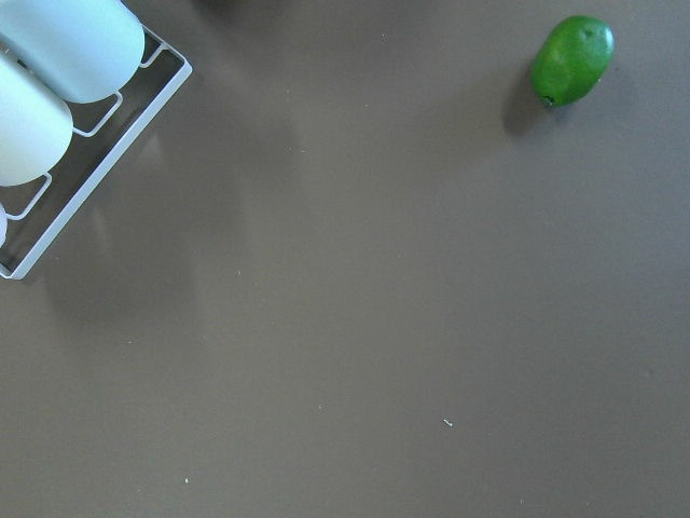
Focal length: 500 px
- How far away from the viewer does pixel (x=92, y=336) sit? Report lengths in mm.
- Its depth is about 397 mm.
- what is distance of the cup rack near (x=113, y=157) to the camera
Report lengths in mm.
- Somewhere near 404 mm.
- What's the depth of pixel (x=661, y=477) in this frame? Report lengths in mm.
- Looks like 372 mm.
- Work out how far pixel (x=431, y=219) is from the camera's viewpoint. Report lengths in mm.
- Around 396 mm.
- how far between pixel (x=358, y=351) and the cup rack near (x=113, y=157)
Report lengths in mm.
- About 250 mm.
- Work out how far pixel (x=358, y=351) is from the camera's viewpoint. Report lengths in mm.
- It's roughly 388 mm from the lens.
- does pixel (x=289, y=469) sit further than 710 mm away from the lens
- no
